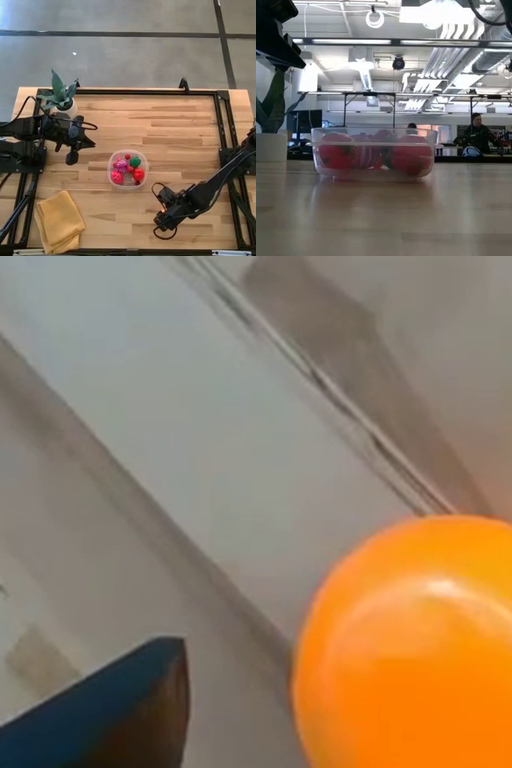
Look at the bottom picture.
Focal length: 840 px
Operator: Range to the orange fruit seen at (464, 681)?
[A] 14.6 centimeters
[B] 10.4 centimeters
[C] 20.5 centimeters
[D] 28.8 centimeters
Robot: B
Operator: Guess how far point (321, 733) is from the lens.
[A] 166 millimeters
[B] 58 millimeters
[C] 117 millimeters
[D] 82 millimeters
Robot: C
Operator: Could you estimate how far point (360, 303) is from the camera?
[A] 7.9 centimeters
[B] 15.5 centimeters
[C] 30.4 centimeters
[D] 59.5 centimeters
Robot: B
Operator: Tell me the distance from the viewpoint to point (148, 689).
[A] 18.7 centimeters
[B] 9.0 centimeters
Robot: B
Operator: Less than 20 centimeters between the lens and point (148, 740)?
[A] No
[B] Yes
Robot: B
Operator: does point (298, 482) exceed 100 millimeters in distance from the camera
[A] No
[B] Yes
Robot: B
